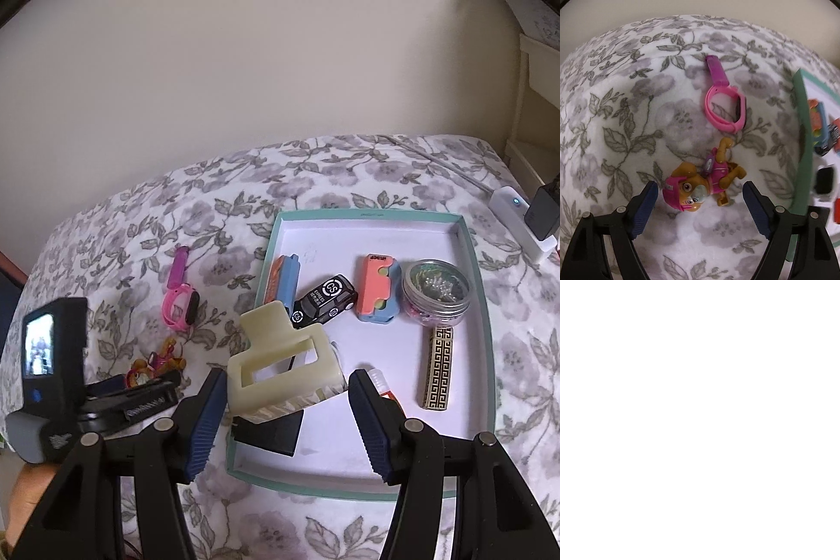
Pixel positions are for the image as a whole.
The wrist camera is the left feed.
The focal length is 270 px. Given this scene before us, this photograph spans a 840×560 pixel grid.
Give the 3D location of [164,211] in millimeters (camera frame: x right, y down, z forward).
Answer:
(-218, -132, 457)

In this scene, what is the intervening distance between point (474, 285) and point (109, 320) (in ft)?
1.61

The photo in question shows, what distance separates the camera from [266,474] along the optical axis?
19.4 cm

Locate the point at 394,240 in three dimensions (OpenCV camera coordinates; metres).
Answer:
(0.134, -0.048, 0.290)

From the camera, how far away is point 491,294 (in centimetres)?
22.5

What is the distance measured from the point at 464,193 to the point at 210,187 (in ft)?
1.38

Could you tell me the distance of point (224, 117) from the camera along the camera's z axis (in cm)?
44.7

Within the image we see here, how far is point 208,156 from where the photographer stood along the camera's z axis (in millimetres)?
518

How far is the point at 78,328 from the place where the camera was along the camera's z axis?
14.1 cm

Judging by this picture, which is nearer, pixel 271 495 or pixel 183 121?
pixel 271 495

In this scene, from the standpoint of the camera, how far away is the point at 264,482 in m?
0.17

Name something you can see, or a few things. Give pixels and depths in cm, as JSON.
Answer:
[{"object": "teal tray", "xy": [481, 302], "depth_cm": 20.6}]

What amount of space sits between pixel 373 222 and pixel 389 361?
6.50 inches

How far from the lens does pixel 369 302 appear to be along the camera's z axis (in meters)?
0.24

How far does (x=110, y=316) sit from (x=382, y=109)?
1.954 feet

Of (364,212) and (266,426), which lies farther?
(364,212)

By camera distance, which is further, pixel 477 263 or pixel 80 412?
pixel 477 263

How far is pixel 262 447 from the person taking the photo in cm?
17.9
